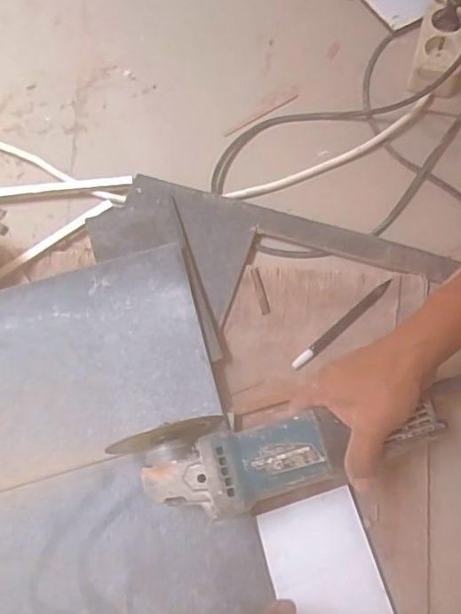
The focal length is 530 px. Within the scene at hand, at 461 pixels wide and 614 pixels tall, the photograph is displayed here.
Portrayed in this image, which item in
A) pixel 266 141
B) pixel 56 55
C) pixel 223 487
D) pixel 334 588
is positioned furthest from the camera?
pixel 56 55

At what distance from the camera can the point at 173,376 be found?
0.511m

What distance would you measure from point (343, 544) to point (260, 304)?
0.243m

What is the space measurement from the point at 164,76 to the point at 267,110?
0.144m

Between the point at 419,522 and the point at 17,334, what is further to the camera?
the point at 17,334

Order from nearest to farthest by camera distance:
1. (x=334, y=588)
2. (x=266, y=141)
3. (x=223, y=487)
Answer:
(x=223, y=487)
(x=334, y=588)
(x=266, y=141)

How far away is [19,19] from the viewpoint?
2.378ft

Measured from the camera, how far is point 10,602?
45.7 centimetres

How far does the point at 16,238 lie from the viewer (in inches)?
24.70

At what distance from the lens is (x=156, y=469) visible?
420 millimetres

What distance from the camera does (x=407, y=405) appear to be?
15.08 inches

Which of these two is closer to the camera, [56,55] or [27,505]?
[27,505]

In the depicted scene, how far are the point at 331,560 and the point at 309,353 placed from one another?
19.0 cm

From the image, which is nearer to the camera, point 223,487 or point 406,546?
point 223,487

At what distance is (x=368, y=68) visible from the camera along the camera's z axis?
0.678m

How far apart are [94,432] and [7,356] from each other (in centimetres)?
11.8

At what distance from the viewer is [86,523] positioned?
0.472 m

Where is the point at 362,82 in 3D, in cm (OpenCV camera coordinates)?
(17.2, -28.5, 67.2)

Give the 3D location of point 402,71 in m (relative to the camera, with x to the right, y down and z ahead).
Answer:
(0.222, -0.298, 0.668)

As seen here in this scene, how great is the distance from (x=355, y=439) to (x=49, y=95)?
0.575m

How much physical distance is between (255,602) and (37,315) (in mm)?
333

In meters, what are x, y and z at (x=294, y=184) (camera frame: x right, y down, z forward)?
(0.078, -0.141, 0.619)

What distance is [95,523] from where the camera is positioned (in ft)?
1.548
